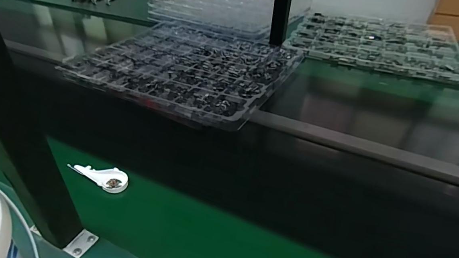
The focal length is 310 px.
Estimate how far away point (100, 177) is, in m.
0.526
